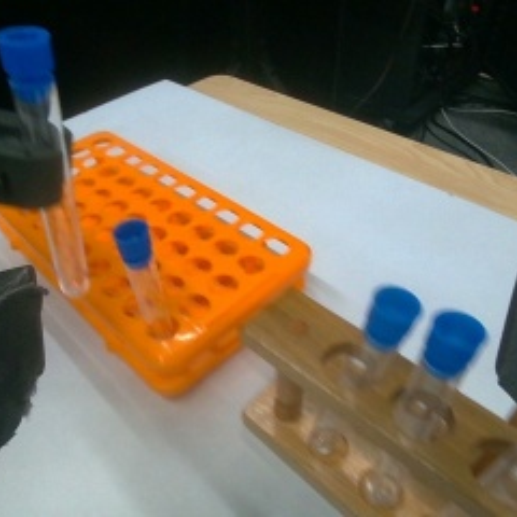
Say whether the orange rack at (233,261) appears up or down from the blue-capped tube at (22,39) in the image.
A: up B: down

B

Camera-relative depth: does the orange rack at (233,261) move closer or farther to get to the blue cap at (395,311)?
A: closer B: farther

A

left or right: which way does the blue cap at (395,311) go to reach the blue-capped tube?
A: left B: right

A

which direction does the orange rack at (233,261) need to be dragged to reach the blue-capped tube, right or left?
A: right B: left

B

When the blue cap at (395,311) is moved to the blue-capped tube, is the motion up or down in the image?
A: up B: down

A

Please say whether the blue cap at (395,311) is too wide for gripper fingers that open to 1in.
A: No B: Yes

A

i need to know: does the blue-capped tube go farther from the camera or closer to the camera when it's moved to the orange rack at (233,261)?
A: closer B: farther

B

